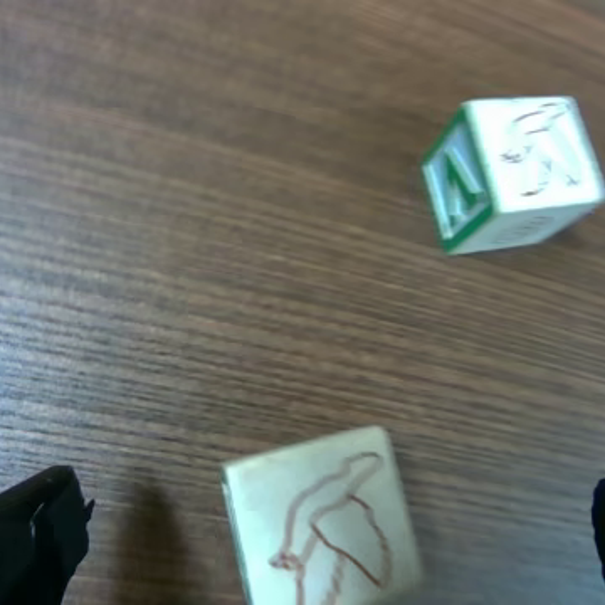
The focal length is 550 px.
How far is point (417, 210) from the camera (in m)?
0.154
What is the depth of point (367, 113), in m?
0.160
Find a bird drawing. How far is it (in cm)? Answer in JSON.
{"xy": [333, 553], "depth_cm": 9.4}
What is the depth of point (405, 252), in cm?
14.9
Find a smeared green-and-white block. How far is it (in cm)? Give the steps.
Location: (511, 168)
Opposite edges: (429, 191), (592, 148)
Size in pixels = sqrt((592 - 429)**2 + (191 - 148)**2) = 169 px
Actual size ~ 4.2 cm
Distance from the camera = focal length * actual size / size in pixels = 550 * 4.2 / 169 = 13.7 cm
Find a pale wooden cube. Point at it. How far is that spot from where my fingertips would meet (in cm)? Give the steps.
Where the fingertips would meet: pixel (346, 497), depth ~ 9.5 cm
Pale wooden cube: pixel (313, 493), depth ~ 9.5 cm
Forward = object depth - fingertip depth = 9.5 - 9.5 = 0.0 cm
Right of the fingertips ~ -0.6 cm
Down from the fingertips ~ -0.1 cm
Total distance = sqrt(forward**2 + right**2 + down**2) = sqrt(0.0**2 + (-0.6)**2 + (-0.1)**2) = 0.6 cm
